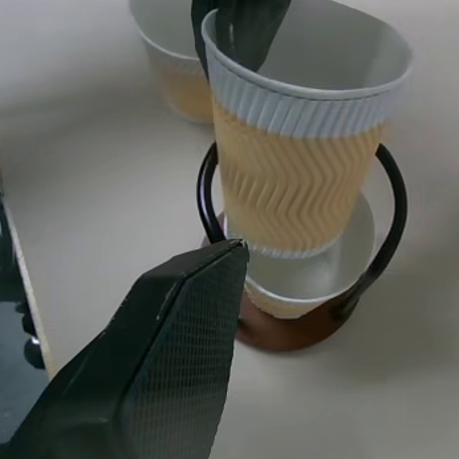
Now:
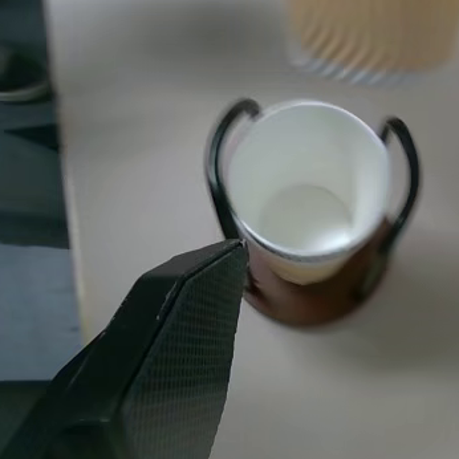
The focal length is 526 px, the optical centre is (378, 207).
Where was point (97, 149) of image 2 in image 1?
[41, 194]
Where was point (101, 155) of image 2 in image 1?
[47, 200]
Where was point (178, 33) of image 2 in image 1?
[115, 65]
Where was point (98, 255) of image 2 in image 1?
[57, 306]
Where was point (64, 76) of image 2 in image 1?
out of view
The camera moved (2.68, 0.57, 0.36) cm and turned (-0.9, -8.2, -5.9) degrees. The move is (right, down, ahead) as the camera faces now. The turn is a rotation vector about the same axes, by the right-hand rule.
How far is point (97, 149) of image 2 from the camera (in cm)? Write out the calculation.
In image 1: (41, 194)
Lens distortion: small
Without the rotation = (41, 194) rotated by (0.9, 8.2, 5.9) degrees = (142, 159)
Parallax in x = 142 - 97 = 45 px
Pixels from centre = 142 - 378 = -236 px
Depth = (focal length × move right - pixels from centre × move ahead) / parallax = (526 × 2.68 - (-236) × 0.36) / 45 = (1409.68 - (-84.96)) / 45 = 1494.64 / 45 = 33.2 cm
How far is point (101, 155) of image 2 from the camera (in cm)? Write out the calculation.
In image 1: (47, 200)
Lens distortion: too large to triangulate
Depth by eye ≈ 33.8 cm
